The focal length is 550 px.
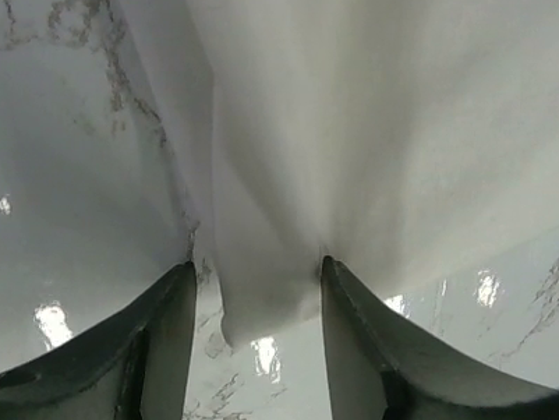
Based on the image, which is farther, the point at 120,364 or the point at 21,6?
the point at 21,6

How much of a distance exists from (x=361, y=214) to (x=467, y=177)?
35 mm

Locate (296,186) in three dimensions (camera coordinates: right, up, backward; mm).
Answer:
(4, 6, -145)

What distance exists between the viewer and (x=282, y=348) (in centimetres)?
18.3

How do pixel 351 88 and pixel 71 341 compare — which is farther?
pixel 351 88

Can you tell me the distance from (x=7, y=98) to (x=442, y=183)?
0.119m

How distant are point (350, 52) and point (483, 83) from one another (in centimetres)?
4.4

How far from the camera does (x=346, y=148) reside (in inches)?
5.81

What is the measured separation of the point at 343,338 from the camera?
0.115 metres

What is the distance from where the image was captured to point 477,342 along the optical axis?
0.744 ft

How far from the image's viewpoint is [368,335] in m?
0.094

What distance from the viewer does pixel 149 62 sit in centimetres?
11.6

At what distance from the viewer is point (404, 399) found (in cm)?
6.7

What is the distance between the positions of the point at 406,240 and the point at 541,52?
66 mm

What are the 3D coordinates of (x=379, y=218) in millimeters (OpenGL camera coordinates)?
(30, -2, -163)

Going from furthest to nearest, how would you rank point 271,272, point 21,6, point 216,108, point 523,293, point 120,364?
point 523,293
point 271,272
point 216,108
point 21,6
point 120,364

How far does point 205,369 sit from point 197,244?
0.164 ft

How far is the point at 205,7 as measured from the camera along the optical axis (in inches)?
4.44

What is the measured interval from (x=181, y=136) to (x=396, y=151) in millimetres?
61

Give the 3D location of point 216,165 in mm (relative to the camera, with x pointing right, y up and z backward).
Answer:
(-16, 11, -136)

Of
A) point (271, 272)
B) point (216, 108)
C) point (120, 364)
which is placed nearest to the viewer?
point (120, 364)

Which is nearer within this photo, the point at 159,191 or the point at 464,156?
the point at 159,191

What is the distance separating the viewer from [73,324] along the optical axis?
0.477 feet
